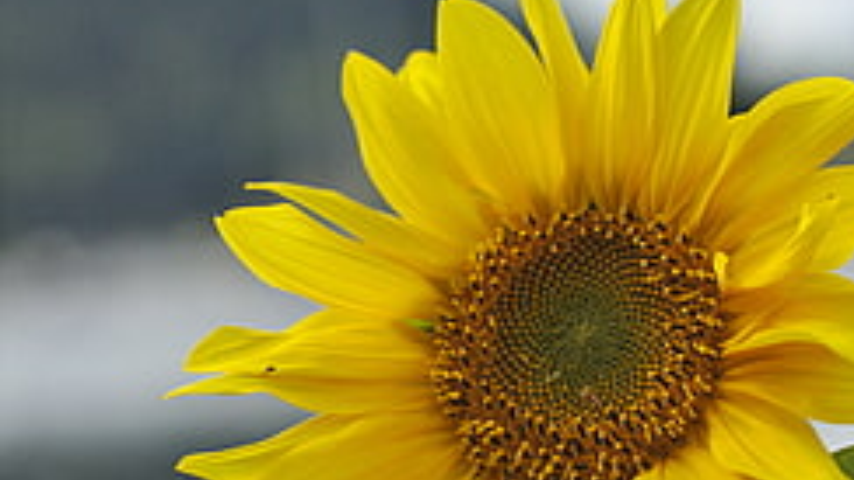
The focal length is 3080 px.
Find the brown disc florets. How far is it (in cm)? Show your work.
Position in the image: (579, 352)
Edge pixels: (460, 443), (705, 254)
Apparent span = √((705 - 460)² + (443 - 254)²) = 309 px
Physical span ≈ 5.2 cm
Depth = focal length × physical span / apparent span = 3080 × 5.2 / 309 = 51.8 cm
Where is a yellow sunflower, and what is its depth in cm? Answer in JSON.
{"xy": [572, 348], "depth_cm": 51.6}
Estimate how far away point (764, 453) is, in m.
0.472
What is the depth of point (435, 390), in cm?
51.8
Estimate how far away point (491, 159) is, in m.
0.512
